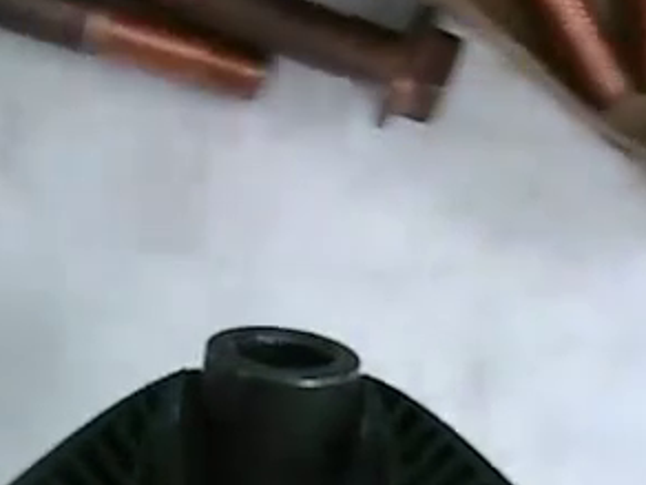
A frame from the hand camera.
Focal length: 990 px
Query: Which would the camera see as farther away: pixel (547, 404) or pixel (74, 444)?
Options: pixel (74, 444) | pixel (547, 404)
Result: pixel (547, 404)
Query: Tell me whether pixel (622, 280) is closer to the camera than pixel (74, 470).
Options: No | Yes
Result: No
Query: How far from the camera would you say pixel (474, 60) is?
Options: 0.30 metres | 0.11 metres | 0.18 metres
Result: 0.18 metres
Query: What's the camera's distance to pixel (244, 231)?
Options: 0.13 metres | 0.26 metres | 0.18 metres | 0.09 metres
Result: 0.18 metres
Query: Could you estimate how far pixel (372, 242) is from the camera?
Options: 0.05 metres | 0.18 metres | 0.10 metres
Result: 0.18 metres
